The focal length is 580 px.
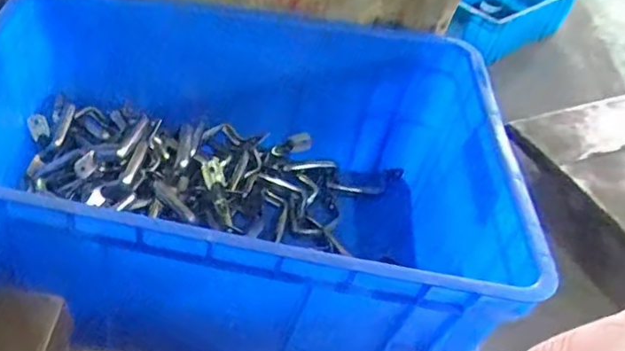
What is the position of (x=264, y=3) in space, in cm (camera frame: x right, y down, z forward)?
(-6.0, -19.6, 69.5)

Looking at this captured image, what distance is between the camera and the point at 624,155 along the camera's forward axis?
1635 millimetres

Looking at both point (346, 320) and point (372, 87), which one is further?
point (372, 87)

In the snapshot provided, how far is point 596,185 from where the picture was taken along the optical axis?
158.9 centimetres

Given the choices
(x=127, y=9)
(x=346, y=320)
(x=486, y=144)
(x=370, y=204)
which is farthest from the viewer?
(x=370, y=204)

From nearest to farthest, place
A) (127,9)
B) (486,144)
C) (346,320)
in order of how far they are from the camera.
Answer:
(346,320)
(486,144)
(127,9)

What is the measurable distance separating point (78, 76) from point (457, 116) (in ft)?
1.522

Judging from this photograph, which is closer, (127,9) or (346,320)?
(346,320)

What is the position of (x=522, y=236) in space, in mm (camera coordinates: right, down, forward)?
(165, 52, 510)

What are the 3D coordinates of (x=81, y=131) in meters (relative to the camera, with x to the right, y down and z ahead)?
(-0.289, -0.056, 0.691)

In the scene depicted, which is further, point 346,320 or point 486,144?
point 486,144

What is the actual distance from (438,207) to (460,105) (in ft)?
0.398

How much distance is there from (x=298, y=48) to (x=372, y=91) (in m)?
0.106

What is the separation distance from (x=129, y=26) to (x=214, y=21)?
10.5 centimetres

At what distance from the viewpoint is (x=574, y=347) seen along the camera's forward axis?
0.936 ft

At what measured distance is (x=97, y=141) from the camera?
26.05 inches

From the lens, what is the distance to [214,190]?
670 mm

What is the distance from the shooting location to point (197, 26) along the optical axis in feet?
2.328

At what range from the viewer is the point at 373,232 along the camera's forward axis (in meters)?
0.767

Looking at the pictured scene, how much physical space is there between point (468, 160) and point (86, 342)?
0.433 meters

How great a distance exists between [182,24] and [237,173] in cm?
19.5

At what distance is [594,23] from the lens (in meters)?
2.271

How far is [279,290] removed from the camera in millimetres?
461
